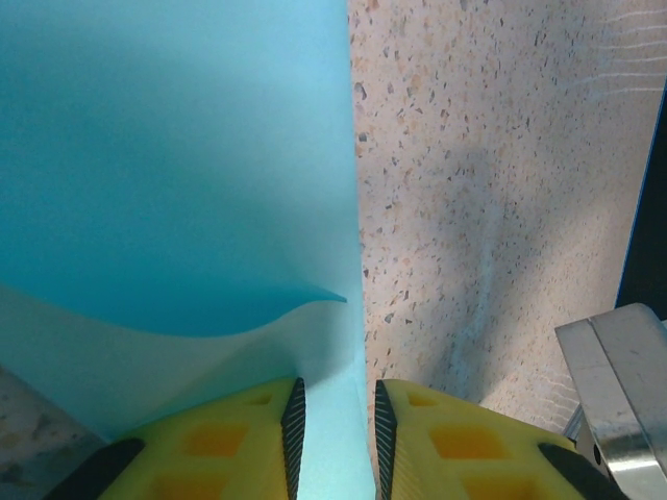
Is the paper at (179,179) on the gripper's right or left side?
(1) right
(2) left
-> (2) left
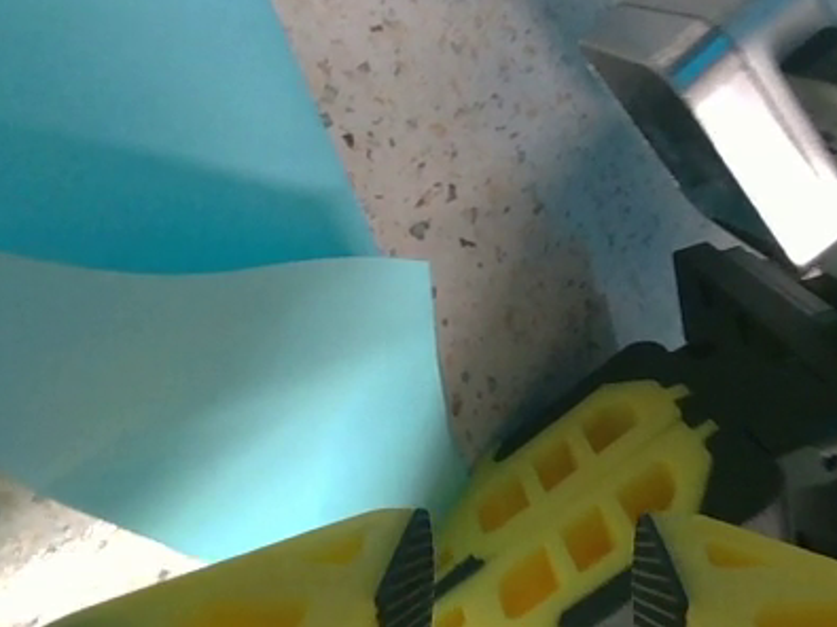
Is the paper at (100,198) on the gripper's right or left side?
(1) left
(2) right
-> (1) left
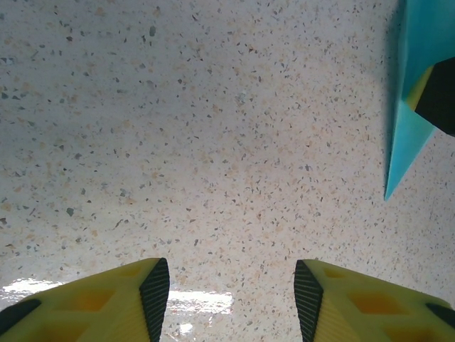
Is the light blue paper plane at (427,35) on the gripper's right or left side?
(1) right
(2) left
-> (1) right
